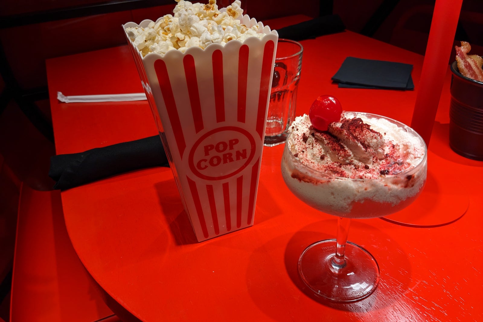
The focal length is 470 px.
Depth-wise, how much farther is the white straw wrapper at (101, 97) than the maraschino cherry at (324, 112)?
With the maraschino cherry at (324, 112) set to zero depth, the white straw wrapper at (101, 97) sits at 29.0 cm.
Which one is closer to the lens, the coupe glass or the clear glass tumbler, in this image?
Checking the coupe glass against the clear glass tumbler, the one with less depth is the coupe glass.
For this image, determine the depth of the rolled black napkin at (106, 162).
From where the picture was taken, the rolled black napkin at (106, 162) is about 47.8 cm away.
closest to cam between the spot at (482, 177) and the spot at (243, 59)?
Checking the spot at (482, 177) against the spot at (243, 59), the one with less depth is the spot at (243, 59).
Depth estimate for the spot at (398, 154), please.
Relative to the camera, the spot at (398, 154) sits at a depth of 34.5 cm.
